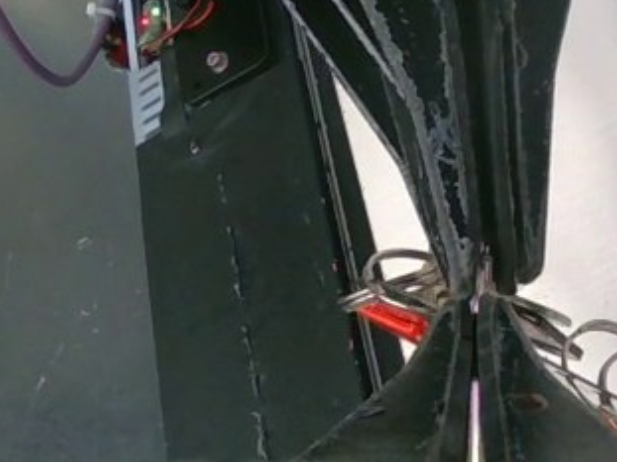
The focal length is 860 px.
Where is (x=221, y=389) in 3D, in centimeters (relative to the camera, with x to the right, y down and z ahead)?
(-4.5, 8.6, 48.8)

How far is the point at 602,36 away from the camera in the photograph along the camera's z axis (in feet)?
1.33

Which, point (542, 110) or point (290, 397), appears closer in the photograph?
point (542, 110)

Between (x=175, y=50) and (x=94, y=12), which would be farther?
(x=94, y=12)

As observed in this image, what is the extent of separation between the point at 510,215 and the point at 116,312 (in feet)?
1.44

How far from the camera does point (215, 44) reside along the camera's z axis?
1.839ft

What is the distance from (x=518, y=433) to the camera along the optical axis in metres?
0.09

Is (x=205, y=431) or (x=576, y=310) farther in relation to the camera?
(x=205, y=431)

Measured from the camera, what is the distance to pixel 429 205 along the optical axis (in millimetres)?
148

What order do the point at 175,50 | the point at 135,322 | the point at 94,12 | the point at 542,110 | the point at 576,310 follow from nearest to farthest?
the point at 542,110, the point at 576,310, the point at 135,322, the point at 175,50, the point at 94,12

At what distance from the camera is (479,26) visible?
13.1 centimetres

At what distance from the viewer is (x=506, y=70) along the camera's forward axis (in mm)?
133

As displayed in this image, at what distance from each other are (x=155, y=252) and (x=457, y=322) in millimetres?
437

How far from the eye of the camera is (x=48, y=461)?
1.819 feet

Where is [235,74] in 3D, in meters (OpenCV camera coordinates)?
(-0.042, -0.096, 0.544)

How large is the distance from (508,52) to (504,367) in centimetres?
5.3

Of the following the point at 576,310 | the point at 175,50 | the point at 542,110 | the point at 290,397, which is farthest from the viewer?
the point at 175,50

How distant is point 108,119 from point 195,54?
8.5 cm

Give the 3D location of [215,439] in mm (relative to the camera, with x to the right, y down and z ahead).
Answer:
(-47, 112, 480)

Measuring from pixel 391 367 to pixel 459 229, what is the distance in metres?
0.30

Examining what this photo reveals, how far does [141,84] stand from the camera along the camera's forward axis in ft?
1.98

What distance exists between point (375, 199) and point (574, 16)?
0.14 metres

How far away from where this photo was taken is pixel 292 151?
506mm
